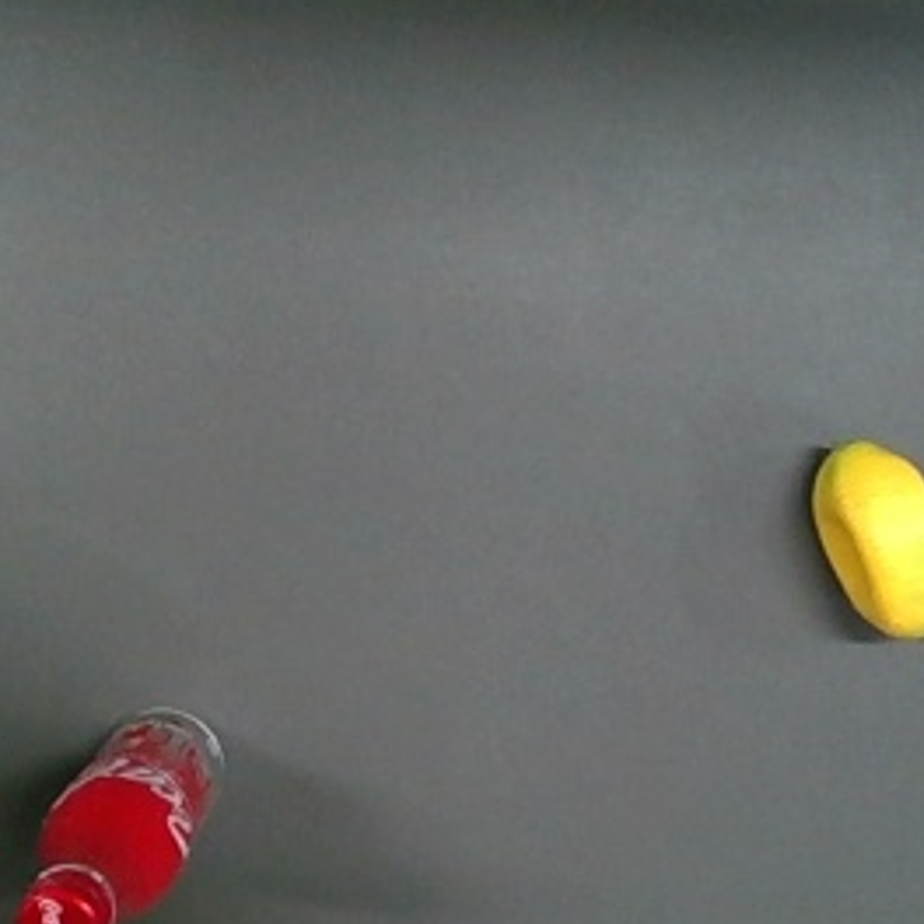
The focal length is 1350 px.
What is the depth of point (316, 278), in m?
0.576
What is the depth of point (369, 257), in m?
0.575
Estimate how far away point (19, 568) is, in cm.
59.2
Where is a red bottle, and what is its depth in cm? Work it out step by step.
Position in the image: (120, 827)
Edge pixels: (65, 795), (169, 883)
Span in the image = √((169 − 65)² + (883 − 795)²) = 136 px
Actual span ≈ 5.0 cm
Distance from the camera = focal length × actual span / span in the image = 1350 × 5.0 / 136 = 49.6 cm
